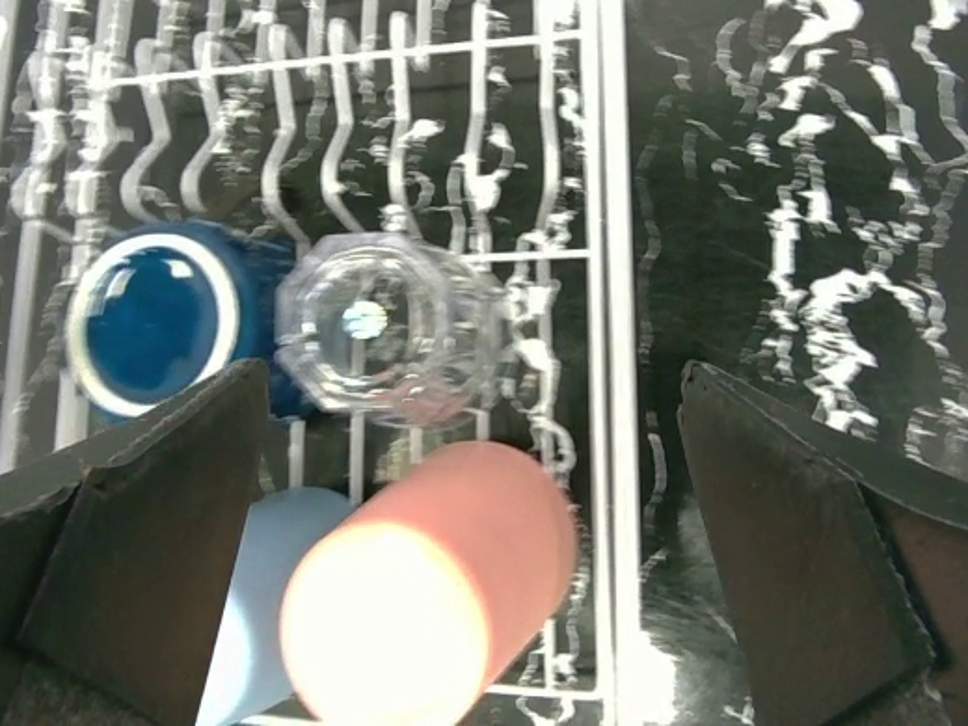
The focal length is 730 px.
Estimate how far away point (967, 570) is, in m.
0.06
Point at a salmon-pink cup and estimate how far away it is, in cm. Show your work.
Position in the image: (425, 594)
Endpoints: (353, 516), (504, 667)
Size in pixels = √((504 - 353)² + (667 - 516)²) = 214 px
True size ≈ 6.0 cm
Depth = focal length × true size / size in pixels = 730 × 6.0 / 214 = 20.5 cm
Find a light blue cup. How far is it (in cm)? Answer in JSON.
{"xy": [289, 522], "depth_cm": 29.4}
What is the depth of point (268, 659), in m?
0.24
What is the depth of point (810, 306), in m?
0.33
